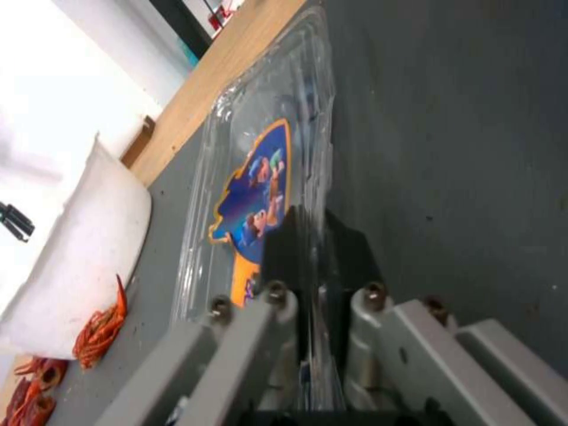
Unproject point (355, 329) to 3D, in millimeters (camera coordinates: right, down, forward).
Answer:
(21, 25, 85)

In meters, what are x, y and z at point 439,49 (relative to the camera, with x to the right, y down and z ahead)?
(0.083, -0.067, 0.155)

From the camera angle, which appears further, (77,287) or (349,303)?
(77,287)

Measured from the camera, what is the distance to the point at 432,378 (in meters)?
0.063

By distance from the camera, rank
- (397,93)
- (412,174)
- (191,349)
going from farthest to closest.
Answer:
(397,93), (412,174), (191,349)

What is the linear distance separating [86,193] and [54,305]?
0.088 metres

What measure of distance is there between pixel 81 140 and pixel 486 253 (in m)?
0.720

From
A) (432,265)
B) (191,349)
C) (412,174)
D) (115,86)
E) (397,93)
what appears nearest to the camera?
(191,349)

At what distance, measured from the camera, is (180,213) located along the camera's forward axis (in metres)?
0.313

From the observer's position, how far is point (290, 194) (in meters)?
0.151

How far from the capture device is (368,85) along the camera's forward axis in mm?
184

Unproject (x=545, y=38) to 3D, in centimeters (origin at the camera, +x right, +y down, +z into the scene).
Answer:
(10.8, -5.5, 11.9)

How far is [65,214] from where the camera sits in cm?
27.9

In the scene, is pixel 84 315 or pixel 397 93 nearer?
pixel 397 93

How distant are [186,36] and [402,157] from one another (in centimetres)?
67.3

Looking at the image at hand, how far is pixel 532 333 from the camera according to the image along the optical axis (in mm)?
87

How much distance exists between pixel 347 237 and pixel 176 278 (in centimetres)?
19.6

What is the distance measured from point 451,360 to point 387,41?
0.557 ft

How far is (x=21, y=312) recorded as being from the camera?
0.268 metres

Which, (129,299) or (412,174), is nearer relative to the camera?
(412,174)

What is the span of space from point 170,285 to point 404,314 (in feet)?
0.770

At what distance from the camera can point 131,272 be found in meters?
0.333

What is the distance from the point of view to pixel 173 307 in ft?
0.795
